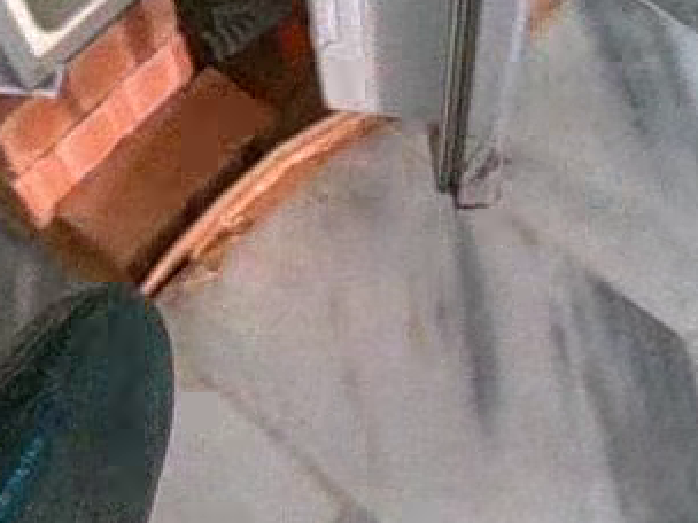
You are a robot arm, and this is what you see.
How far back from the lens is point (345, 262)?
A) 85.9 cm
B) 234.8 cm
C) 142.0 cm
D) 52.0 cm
A)
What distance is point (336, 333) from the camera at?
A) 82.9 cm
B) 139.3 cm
A)
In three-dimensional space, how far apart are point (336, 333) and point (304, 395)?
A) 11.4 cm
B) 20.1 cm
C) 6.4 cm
C)
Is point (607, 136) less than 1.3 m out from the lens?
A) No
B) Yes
B)
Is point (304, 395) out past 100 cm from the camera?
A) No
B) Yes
A)
